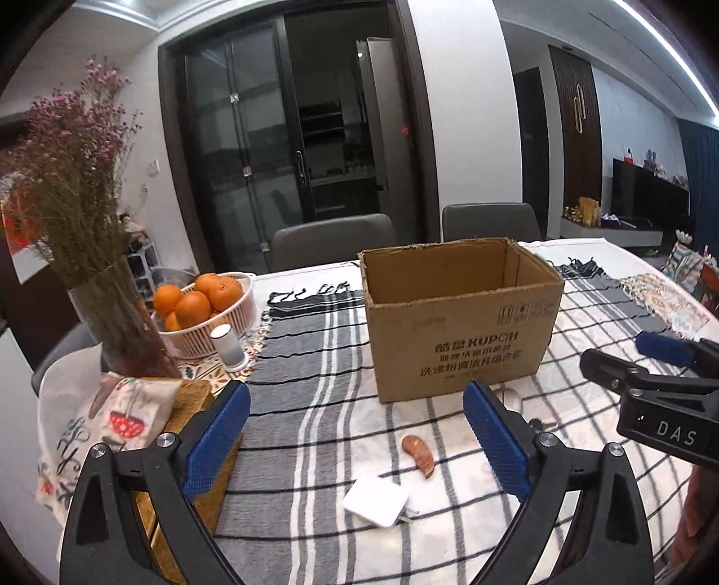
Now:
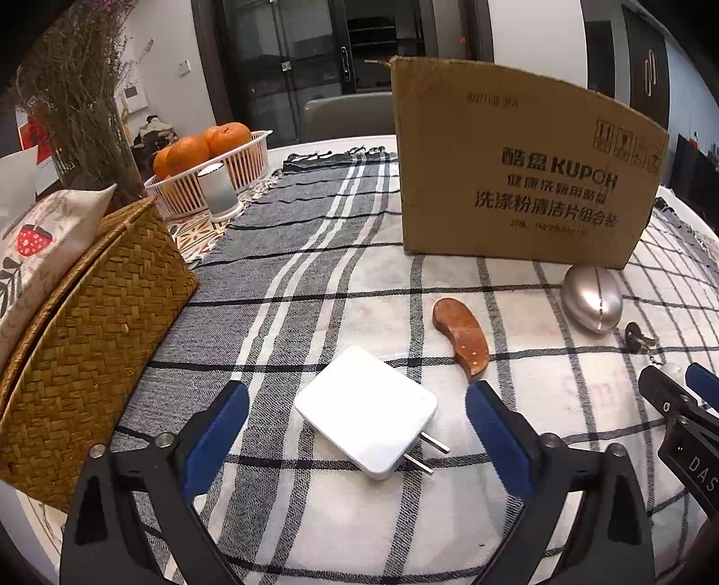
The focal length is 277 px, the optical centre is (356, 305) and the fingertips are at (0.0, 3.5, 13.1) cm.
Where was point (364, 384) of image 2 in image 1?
[373, 490]
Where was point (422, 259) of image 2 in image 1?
[391, 406]
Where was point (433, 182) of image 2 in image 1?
[394, 369]
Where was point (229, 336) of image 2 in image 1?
[283, 471]
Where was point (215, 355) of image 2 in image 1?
[277, 484]
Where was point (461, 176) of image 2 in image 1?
[410, 364]
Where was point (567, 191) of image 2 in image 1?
[481, 352]
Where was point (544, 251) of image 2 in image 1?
[470, 384]
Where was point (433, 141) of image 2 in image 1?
[392, 350]
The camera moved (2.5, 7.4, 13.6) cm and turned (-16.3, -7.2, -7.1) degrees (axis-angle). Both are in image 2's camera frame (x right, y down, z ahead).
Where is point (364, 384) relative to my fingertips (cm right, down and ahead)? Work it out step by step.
In image 1: (373, 490)
Lens distortion: too large to triangulate
Depth ≈ 12.0 cm
Right of the camera = (x - centre x) × depth / focal length = (364 - 356) × 12.0 / 277 = 0.3 cm
Down from the camera = (y - centre y) × depth / focal length = (384 - 305) × 12.0 / 277 = 3.4 cm
Offset = (right, down, depth) - fingertips = (0.3, 3.4, 12.0) - (0.0, 3.5, 13.1) = (0.3, -0.1, -1.1) cm
If I closed now, would that point be between the fingertips? yes
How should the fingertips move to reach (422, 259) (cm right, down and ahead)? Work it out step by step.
In image 1: (391, 406)
Lens distortion: too large to triangulate
Depth ≈ 21.1 cm
Right of the camera ≈ 5.2 cm
Down from the camera ≈ -3.6 cm
Offset = (right, down, depth) - fingertips = (5.2, -3.6, 21.1) - (0.0, 3.5, 13.1) = (5.2, -7.1, 8.0) cm
If I closed now, would that point be between the fingertips? no
